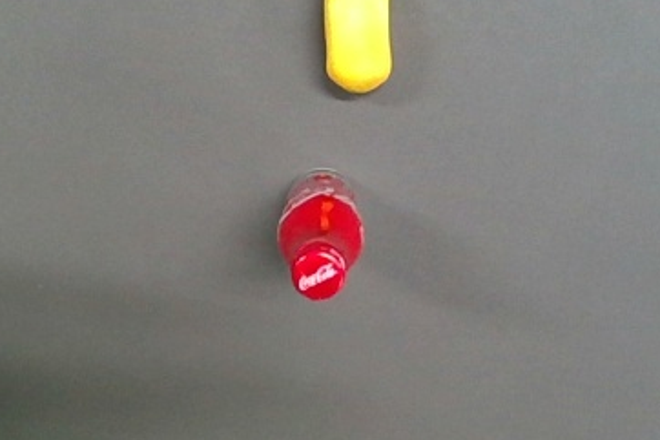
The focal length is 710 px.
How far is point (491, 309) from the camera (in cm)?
55.1
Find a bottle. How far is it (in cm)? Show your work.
Position in the image: (321, 229)
Edges: (278, 235), (361, 235)
Span in the image = 361 - 278 = 83 px
Real span: about 4.9 cm
Distance from the camera = focal length * real span / span in the image = 710 * 4.9 / 83 = 41.9 cm
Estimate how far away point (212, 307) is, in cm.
55.6
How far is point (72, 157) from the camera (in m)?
0.520
